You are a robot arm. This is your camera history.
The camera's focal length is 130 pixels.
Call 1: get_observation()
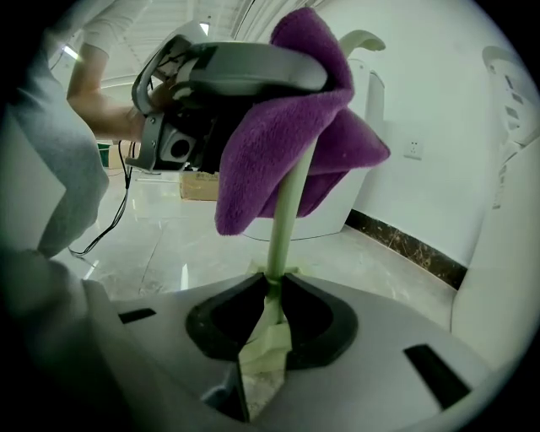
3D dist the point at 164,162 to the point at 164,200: 56.7 centimeters.
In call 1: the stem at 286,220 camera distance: 7.3 centimeters.
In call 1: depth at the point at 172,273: 19.1 centimeters.
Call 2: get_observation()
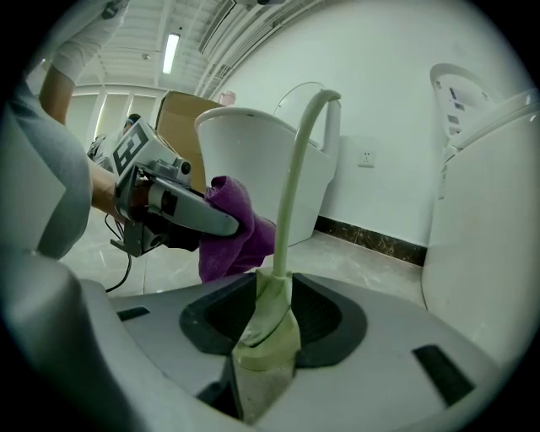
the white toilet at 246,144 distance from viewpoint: 28.9 centimeters.
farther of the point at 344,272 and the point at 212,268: The point at 344,272.
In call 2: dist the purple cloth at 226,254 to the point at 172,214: 6.5 centimeters.
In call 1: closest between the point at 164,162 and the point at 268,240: The point at 164,162.
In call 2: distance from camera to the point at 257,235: 15.6 centimeters.
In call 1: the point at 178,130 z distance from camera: 9.3 centimeters.
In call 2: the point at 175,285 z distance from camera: 21.7 centimeters.
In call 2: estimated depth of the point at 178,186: 10.9 centimeters.
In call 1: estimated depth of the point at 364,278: 26.8 centimeters.
